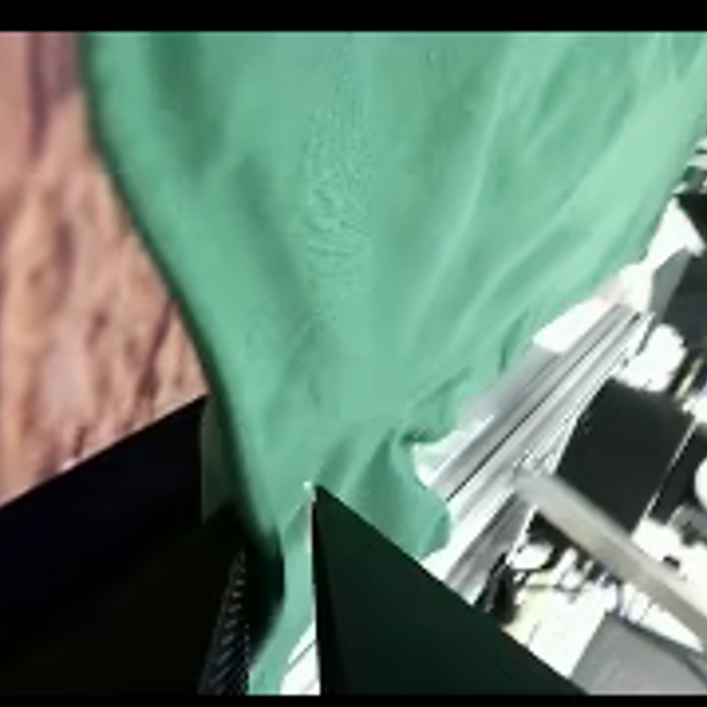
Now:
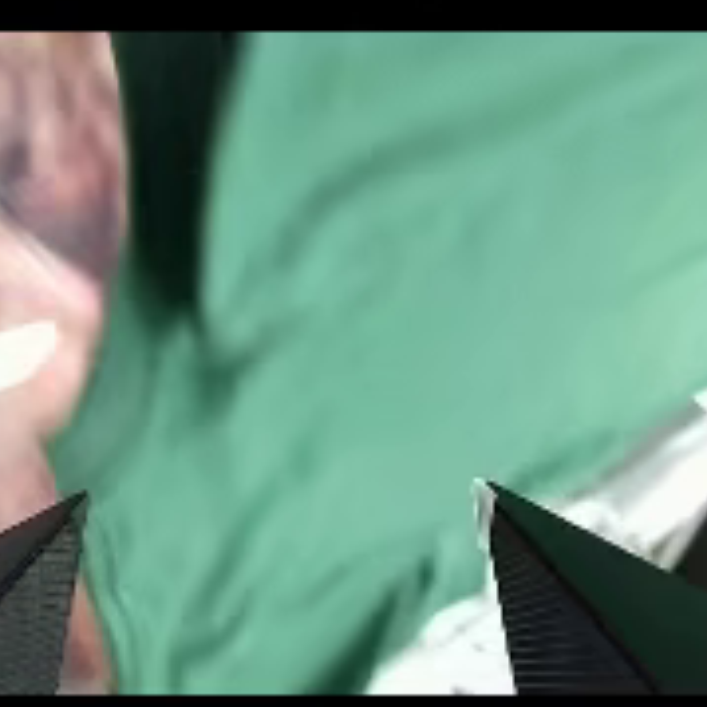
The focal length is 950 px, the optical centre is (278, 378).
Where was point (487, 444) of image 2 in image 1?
[488, 169]
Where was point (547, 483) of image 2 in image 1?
[500, 302]
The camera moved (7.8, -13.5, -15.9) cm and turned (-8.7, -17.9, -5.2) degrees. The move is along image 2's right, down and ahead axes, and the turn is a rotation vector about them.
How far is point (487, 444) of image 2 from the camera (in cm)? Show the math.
Same point in image 1: (488, 169)
Lens distortion: small
Corrected for the turn = (488, 169) rotated by (8.7, 17.9, 5.2) degrees = (886, 8)
Parallax in y = 8 − 444 = -436 px
Pixels from centre = 8 − 378 = -370 px
Depth = (focal length × move down − pixels from centre × move ahead) ÷ parallax = (950 × (-13.5) − (-370) × (-15.9)) ÷ (-436) = (-12825 − 5883) ÷ (-436) = -18708 ÷ (-436) = 42.9 cm
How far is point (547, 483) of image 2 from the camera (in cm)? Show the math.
Same point in image 1: (500, 302)
Lens distortion: small
Corrected for the turn = (500, 302) rotated by (8.7, 17.9, 5.2) degrees = (875, 171)
Parallax in x = 875 − 547 = 328 px
Pixels from centre = 875 − 278 = 597 px
Depth = (focal length × move right − pixels from centre × move ahead) ÷ parallax = (950 × 7.8 − 597 × (-15.9)) ÷ 328 = (7410 − (-9492.3)) ÷ 328 = 16902.3 ÷ 328 = 51.5 cm
